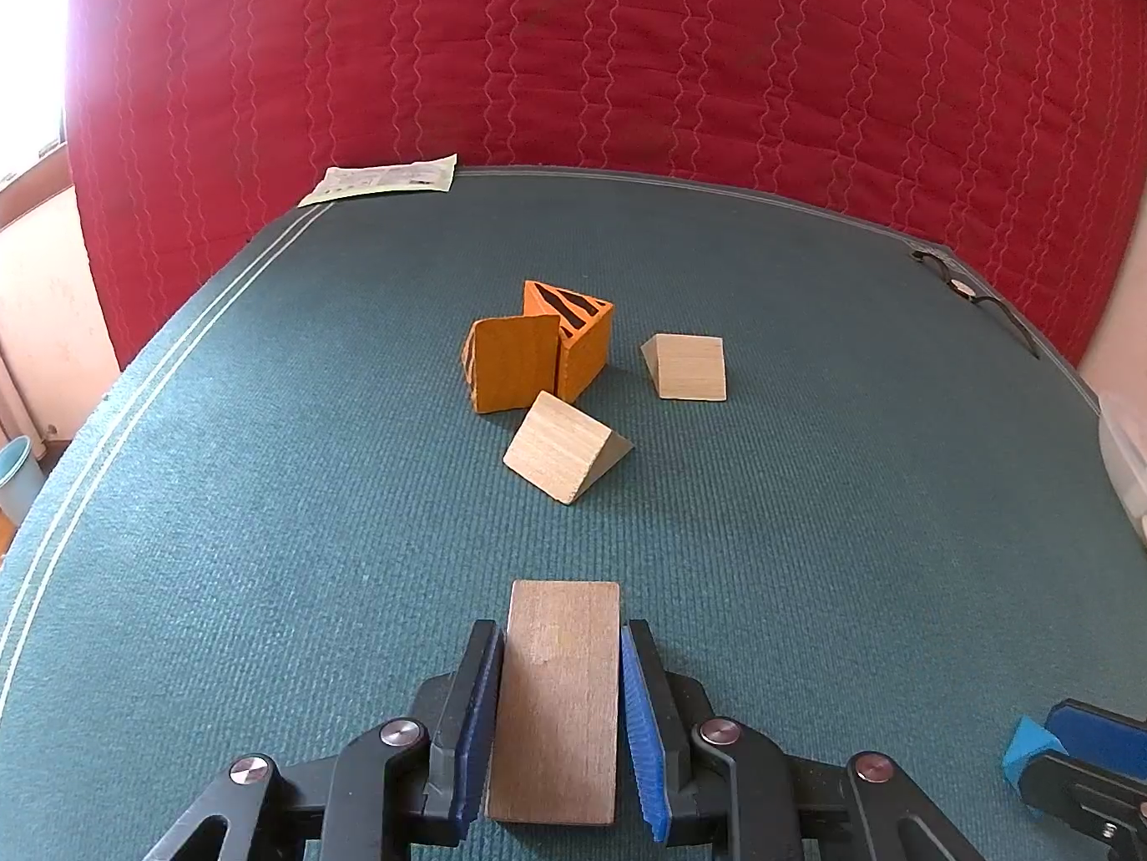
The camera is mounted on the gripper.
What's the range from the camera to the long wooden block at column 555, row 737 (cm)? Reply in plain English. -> Estimated at 10.3 cm.
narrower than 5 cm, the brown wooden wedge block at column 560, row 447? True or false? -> true
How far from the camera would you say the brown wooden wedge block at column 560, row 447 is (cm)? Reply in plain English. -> I'd say 16.4 cm.
